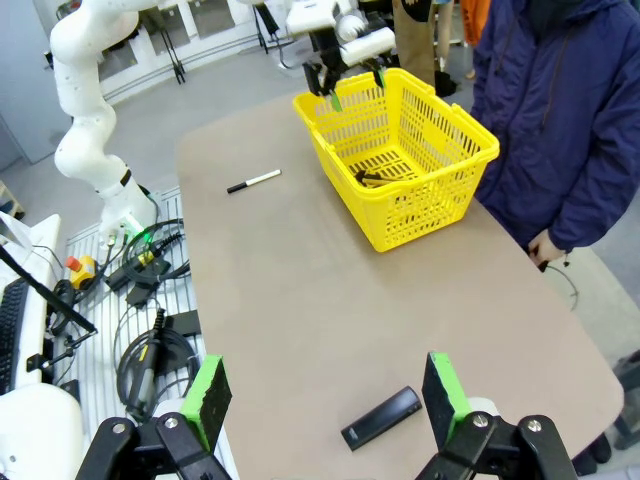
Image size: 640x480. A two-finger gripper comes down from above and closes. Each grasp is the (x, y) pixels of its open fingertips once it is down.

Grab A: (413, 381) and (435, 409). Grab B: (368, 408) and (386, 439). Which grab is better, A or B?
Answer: B

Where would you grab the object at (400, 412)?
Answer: [[371, 405], [391, 437]]

